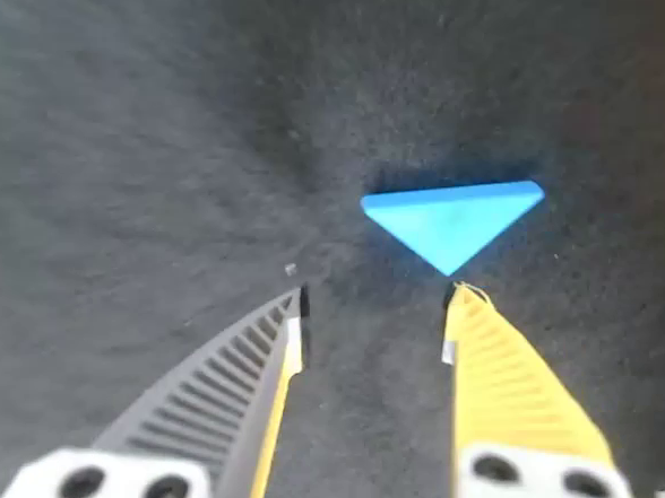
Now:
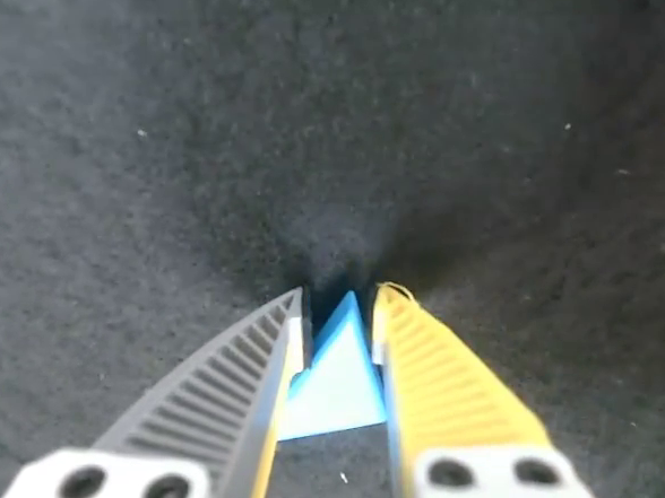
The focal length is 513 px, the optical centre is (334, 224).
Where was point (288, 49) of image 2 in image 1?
out of view
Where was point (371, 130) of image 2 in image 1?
out of view
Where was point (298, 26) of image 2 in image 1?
out of view
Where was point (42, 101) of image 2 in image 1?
out of view
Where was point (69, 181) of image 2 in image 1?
out of view
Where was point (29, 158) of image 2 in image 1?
out of view
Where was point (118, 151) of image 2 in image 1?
out of view
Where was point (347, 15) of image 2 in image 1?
out of view
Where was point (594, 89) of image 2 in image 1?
out of view
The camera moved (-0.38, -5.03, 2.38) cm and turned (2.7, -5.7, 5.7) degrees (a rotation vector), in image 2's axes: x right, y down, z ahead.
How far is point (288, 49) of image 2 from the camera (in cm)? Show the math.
Same point in image 1: out of view, so can't triangulate
Depth by eye ≈ 8.6 cm
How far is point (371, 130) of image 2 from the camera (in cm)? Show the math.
Same point in image 1: out of view, so can't triangulate
Depth by eye ≈ 9.2 cm
